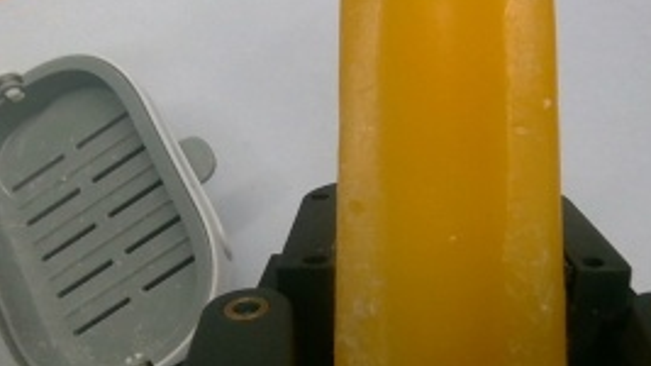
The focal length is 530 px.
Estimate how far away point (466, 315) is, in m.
0.072
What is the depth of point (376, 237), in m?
0.075
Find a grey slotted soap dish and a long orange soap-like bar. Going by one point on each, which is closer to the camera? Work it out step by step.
Grey slotted soap dish: pixel (64, 228), depth ~ 20.3 cm
Long orange soap-like bar: pixel (447, 93), depth ~ 7.6 cm
Depths: 7.6 < 20.3
Closer to the camera: long orange soap-like bar
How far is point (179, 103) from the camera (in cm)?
25.2
